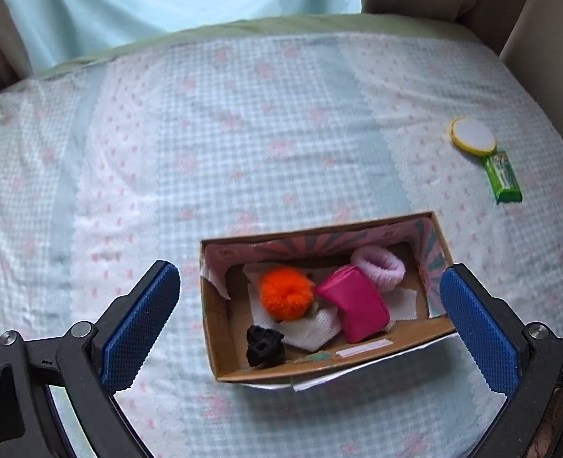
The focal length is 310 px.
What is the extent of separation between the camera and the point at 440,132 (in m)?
0.57

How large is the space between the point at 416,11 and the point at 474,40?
21.4cm

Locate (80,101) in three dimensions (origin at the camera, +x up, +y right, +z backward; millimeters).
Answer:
(281, -505, -600)

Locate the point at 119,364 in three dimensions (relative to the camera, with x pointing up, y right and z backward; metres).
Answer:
(-0.041, -0.047, -0.075)

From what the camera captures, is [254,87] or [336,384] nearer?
[336,384]

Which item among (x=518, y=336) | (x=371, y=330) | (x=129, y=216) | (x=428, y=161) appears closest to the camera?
(x=518, y=336)

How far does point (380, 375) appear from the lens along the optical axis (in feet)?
1.34

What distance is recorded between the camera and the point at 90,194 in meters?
0.52

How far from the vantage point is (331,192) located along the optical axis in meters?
0.52

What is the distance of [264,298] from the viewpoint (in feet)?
1.30

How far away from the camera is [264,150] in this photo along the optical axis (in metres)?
0.55

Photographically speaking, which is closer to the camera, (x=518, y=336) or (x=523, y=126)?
(x=518, y=336)

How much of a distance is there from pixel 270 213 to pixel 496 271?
417 millimetres

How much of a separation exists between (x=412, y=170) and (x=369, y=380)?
0.38m

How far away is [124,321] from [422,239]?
0.44 metres

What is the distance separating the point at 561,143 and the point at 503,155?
26.6 centimetres

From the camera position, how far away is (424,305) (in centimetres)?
44.4

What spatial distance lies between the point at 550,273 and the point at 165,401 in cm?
71.8

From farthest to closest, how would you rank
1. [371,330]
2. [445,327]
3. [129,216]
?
[129,216]
[371,330]
[445,327]

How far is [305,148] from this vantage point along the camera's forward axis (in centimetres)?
55.2

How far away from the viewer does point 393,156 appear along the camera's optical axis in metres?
0.55

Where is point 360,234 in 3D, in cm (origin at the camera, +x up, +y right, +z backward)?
(-0.9, 10.6, -40.9)

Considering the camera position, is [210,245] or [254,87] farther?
[254,87]
